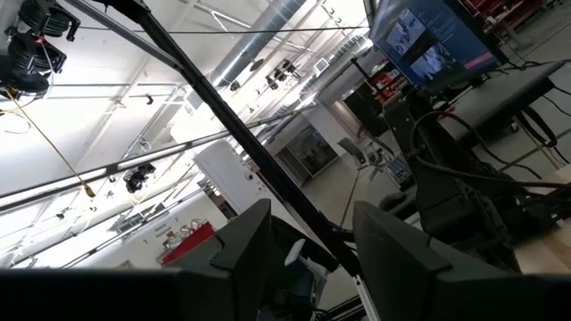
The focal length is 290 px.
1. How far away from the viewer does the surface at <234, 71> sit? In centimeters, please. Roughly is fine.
379 cm.
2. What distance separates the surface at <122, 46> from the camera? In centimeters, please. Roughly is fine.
274 cm.
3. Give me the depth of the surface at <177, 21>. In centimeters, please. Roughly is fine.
300 cm.
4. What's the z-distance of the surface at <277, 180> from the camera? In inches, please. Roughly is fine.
29 in.
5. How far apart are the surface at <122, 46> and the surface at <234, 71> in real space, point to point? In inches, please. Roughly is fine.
54 in.
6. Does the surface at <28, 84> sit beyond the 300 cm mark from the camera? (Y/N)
N.
